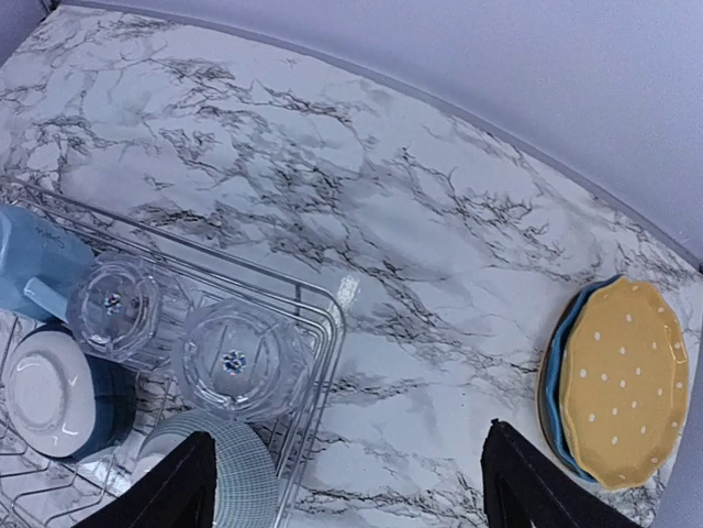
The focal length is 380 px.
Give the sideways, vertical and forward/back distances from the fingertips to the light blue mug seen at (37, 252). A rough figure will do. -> Left 21 cm, up 1 cm, forward 12 cm
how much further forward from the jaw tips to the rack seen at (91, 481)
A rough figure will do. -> 8 cm
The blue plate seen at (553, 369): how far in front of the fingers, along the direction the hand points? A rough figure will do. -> 14 cm
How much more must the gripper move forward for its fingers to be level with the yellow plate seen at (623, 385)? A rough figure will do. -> 13 cm
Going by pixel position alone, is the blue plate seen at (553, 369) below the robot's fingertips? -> No
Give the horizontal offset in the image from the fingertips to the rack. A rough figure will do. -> Left 23 cm
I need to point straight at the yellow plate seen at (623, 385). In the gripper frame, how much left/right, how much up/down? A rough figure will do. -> Right 25 cm, down 13 cm
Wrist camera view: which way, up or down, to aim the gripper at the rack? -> Down
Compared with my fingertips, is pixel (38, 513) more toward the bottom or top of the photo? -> Bottom
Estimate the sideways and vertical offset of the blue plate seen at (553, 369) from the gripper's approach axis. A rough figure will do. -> Right 17 cm, down 11 cm
